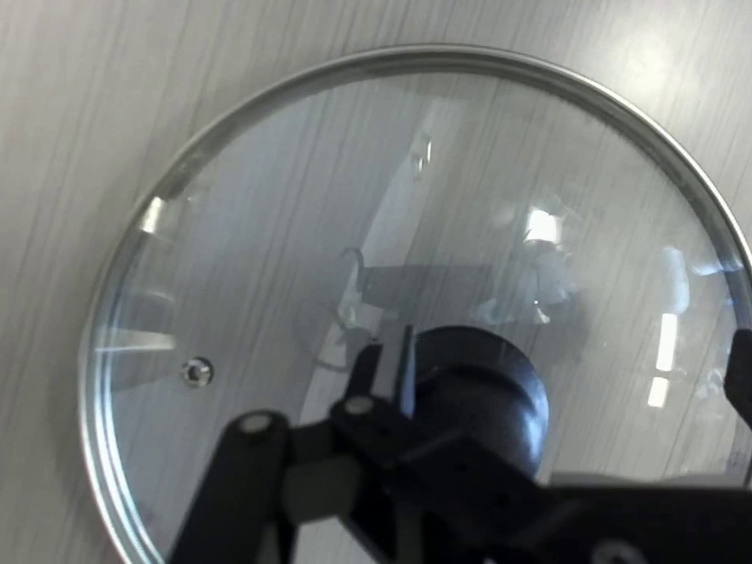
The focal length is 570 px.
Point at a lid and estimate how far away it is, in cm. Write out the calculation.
Location: (437, 186)
Edges: (89, 328), (743, 243)
Size in pixels = √((743 − 89)² + (328 − 243)²) = 660 px
Real size ≈ 24.1 cm
Distance from the camera = focal length × real size ÷ size in pixels = 570 × 24.1 ÷ 660 = 20.8 cm
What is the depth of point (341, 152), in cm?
20.5
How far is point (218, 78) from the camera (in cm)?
20.1
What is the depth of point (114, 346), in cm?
20.2
